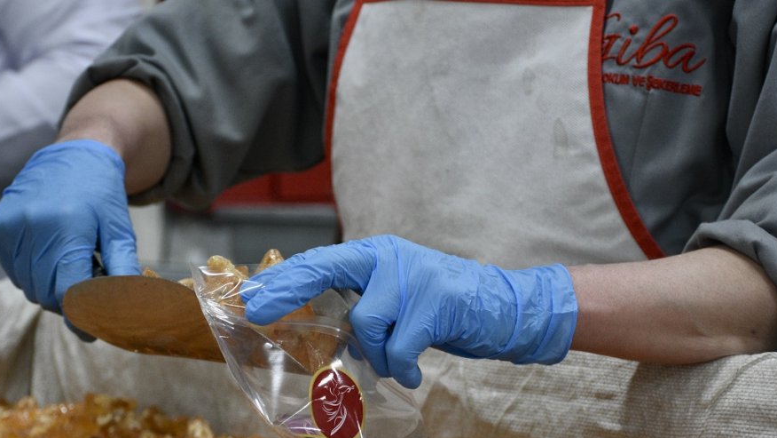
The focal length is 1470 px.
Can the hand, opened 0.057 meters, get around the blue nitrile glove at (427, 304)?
No.
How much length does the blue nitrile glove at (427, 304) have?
0.217 meters.
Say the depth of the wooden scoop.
1.030 meters.
